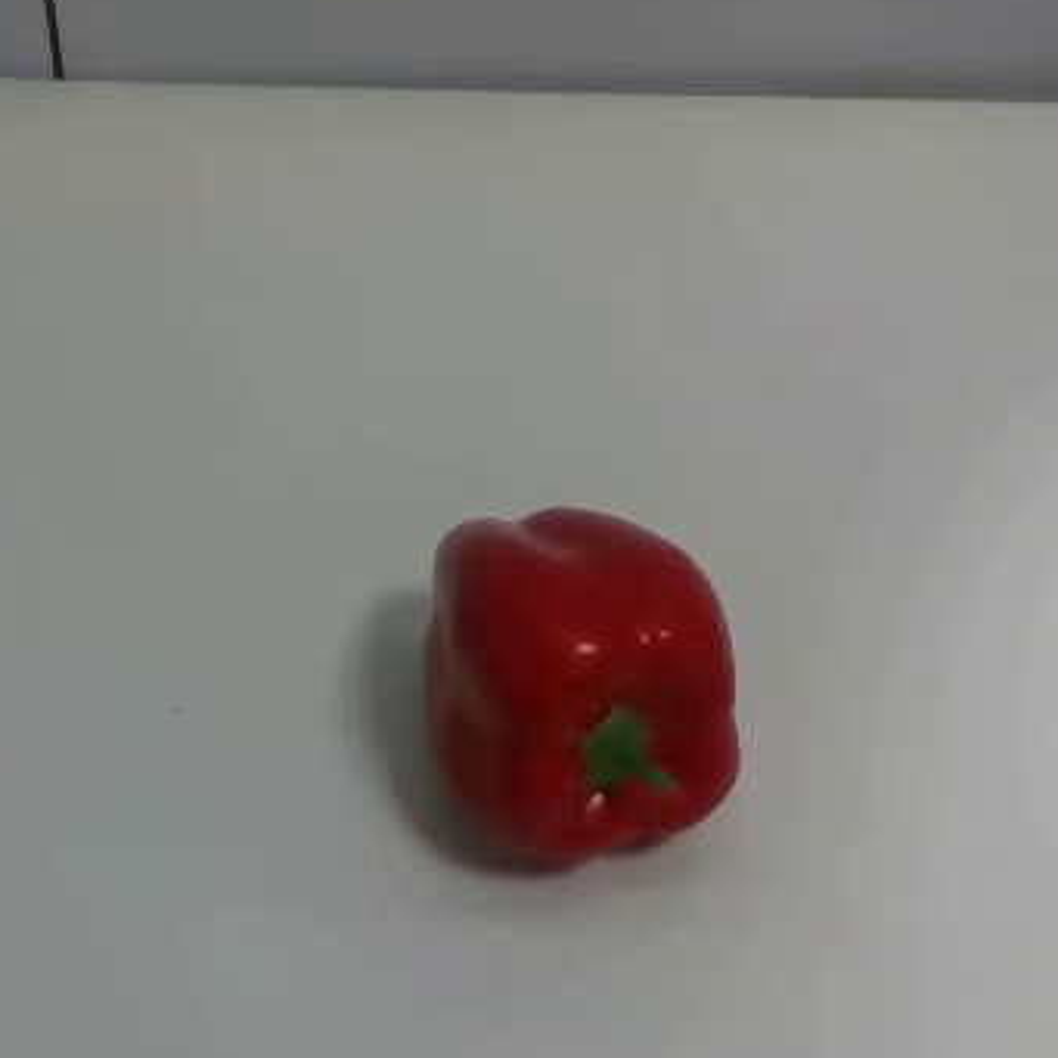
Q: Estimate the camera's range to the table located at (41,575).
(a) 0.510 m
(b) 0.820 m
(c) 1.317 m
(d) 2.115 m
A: (a) 0.510 m
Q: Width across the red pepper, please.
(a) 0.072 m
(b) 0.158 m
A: (a) 0.072 m
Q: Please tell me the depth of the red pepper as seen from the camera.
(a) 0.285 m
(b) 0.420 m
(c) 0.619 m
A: (b) 0.420 m
